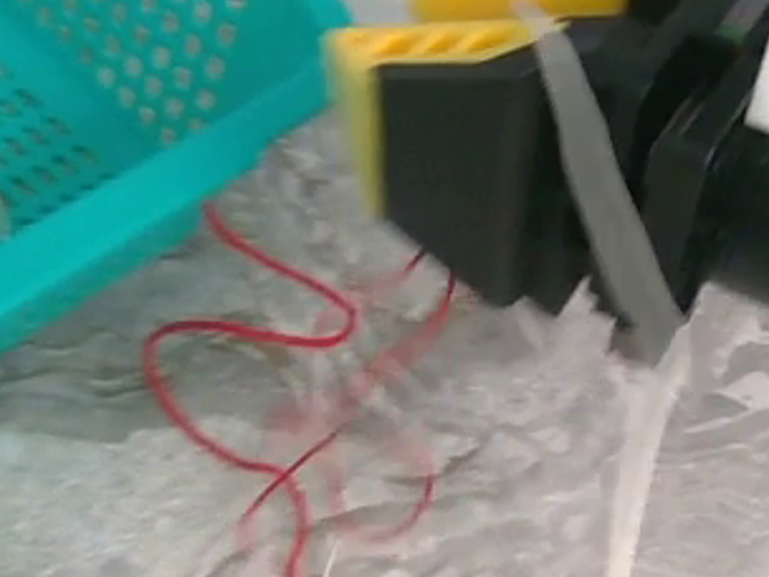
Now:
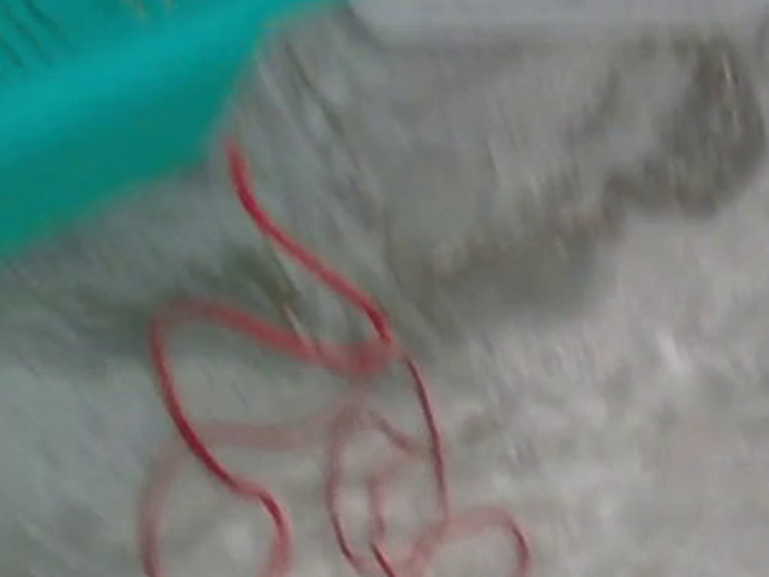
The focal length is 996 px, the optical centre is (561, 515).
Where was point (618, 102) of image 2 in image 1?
hidden
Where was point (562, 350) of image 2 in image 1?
[526, 387]
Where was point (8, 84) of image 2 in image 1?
[67, 217]
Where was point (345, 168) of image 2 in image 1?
[322, 232]
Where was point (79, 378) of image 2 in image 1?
[105, 442]
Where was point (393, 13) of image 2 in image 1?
hidden
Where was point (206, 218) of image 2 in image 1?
[203, 287]
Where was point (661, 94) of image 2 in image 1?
hidden
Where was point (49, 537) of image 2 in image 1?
out of view
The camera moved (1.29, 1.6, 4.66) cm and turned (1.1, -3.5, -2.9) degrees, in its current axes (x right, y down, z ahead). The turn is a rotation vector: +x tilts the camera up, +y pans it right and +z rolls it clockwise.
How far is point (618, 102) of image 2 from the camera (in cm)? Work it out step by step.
Match in image 1: hidden, so can't triangulate
Depth ≈ 42.2 cm
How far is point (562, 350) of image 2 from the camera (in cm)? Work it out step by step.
Match in image 1: (526, 387)
Lens distortion: small
Corrected for the turn = (526, 387) rotated by (-1.1, 3.5, 2.9) degrees = (593, 406)
Parallax in y = 406 - 350 = 56 px
Pixels from centre = 406 - 515 = -109 px
Depth = (focal length · move down - pixels from centre · move ahead) / parallax = (996 · 1.6 - (-109) · 4.66) / 56 = (1593.6 - (-507.94)) / 56 = 2101.54 / 56 = 37.5 cm
